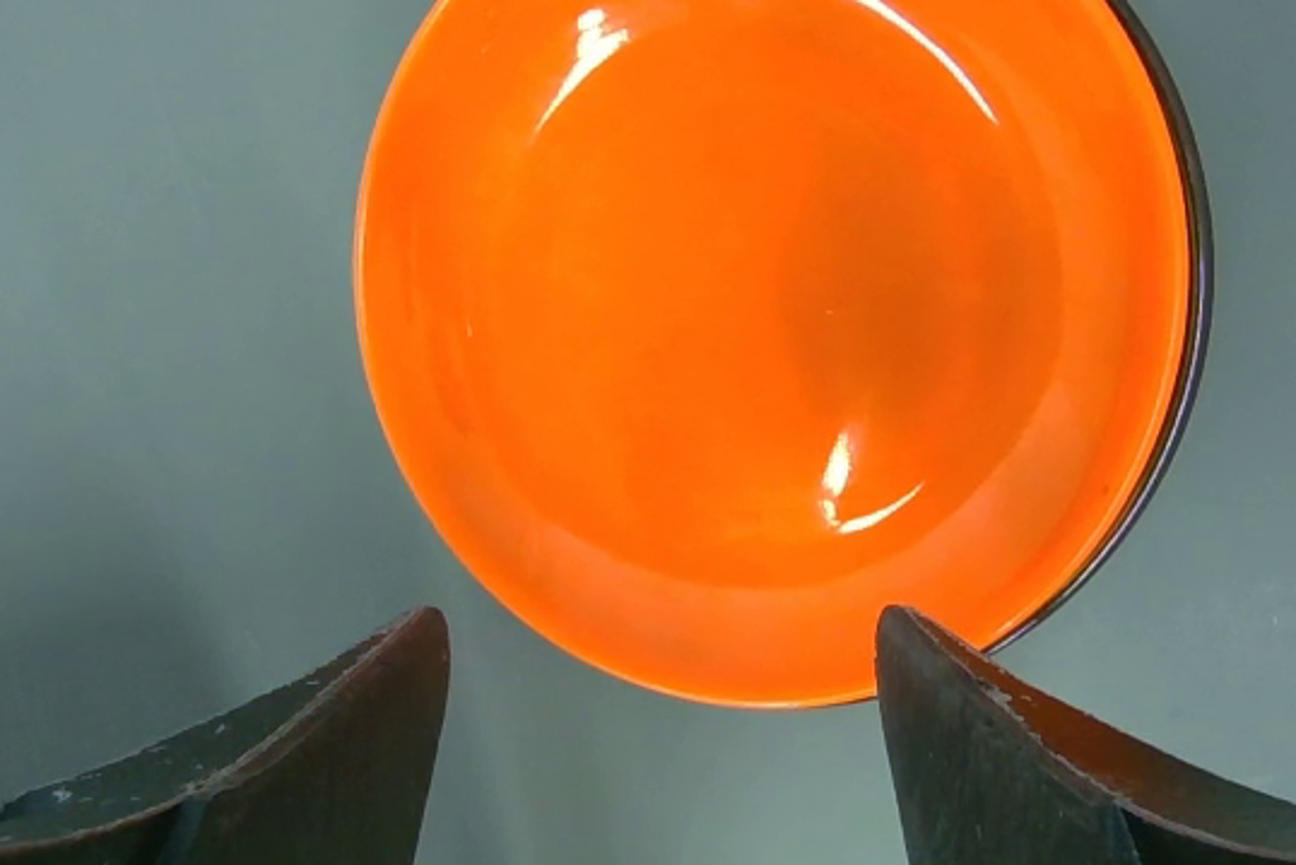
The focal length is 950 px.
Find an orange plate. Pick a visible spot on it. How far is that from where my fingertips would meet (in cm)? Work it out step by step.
Where the fingertips would meet: pixel (660, 628), depth ≈ 14.9 cm
Orange plate: pixel (776, 292), depth ≈ 18.3 cm
Ahead = object depth − fingertip depth = 18.3 − 14.9 = 3.4 cm
Right of the fingertips ≈ 2.2 cm
Down from the fingertips ≈ -6.0 cm
Distance = √(ahead² + right² + down²) = √(3.4² + 2.2² + (-6.0)²) = 7.2 cm
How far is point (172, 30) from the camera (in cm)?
22.4
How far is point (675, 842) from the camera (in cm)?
23.3
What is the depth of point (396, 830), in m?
0.120
